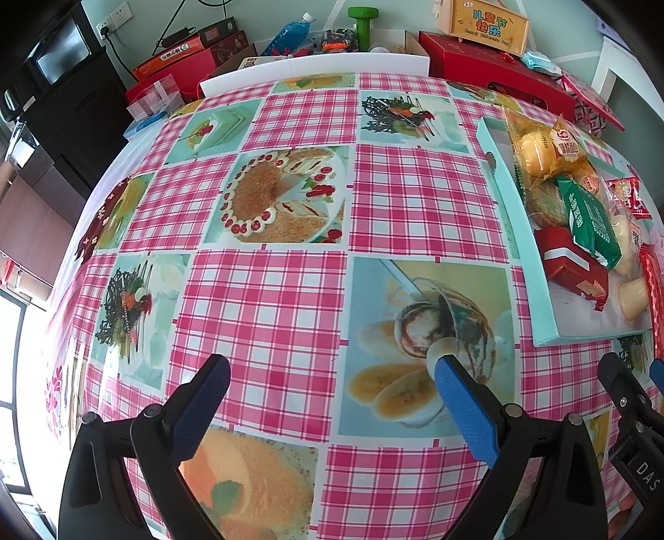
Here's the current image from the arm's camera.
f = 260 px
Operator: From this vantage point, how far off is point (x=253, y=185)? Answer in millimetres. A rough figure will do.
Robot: Approximately 209 mm.
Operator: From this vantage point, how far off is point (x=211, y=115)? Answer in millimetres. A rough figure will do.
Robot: Approximately 273 mm.
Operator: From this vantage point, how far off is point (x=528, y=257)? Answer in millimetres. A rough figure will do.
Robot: Approximately 140 mm.
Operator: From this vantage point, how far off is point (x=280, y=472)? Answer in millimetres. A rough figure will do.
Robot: Approximately 121 mm.
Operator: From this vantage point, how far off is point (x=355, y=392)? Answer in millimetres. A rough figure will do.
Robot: Approximately 138 mm.
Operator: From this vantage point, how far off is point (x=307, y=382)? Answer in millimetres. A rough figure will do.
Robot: Approximately 143 mm.
